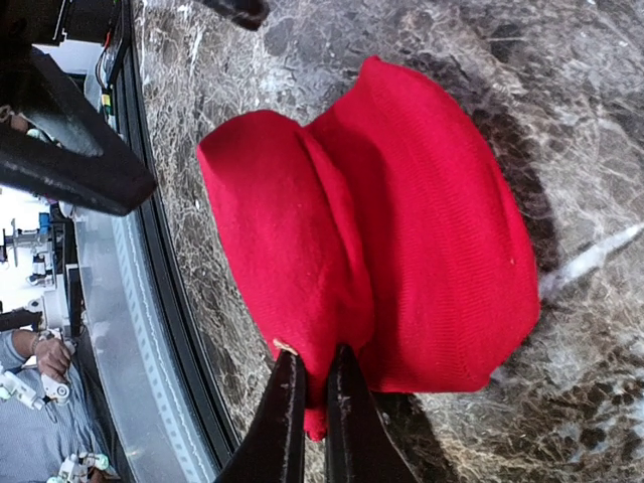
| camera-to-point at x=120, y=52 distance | 285 millimeters. |
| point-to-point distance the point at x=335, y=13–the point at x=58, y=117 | 86 millimeters. |
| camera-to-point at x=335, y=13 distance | 93 millimeters. |
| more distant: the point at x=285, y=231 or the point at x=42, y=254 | The point at x=42, y=254. |
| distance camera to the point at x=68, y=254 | 630 millimeters. |
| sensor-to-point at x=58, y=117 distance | 66 millimeters. |
